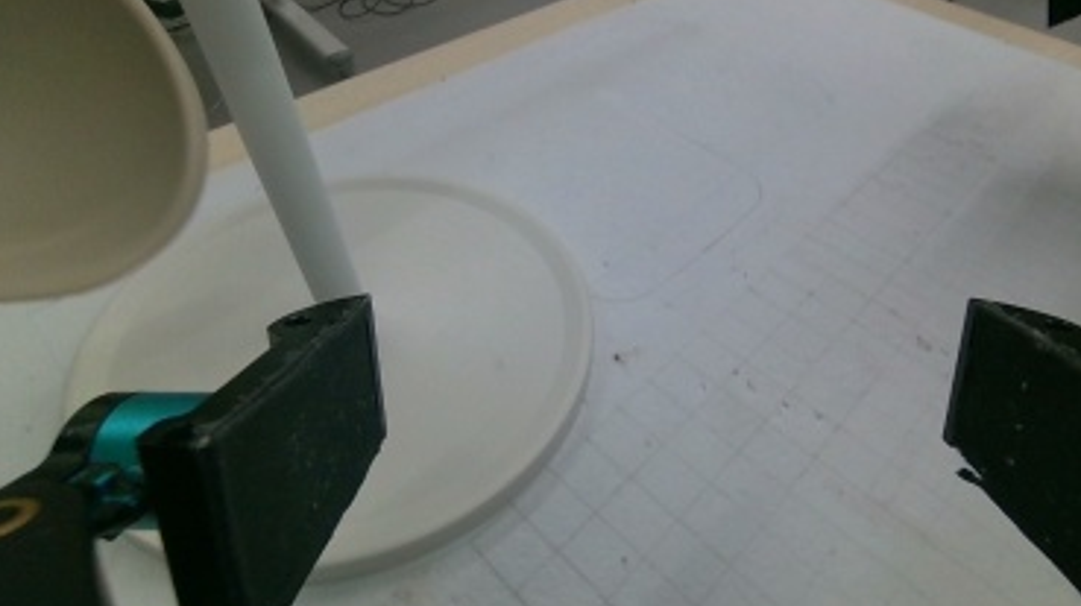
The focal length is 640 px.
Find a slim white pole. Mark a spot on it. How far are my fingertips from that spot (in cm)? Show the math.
Where the fingertips would meet: pixel (655, 333), depth: about 11.4 cm
Slim white pole: pixel (227, 36), depth: about 17.4 cm
Forward = object depth - fingertip depth = 17.4 - 11.4 = 6.0 cm
Right of the fingertips: about -11.3 cm
Down from the fingertips: about -7.8 cm
Straight-line distance = sqrt(forward^2 + right^2 + down^2) = sqrt(6.0^2 + (-11.3)^2 + (-7.8)^2) = 15.0 cm
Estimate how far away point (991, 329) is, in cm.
8.7
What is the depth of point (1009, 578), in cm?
22.7
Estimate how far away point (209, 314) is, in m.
0.267
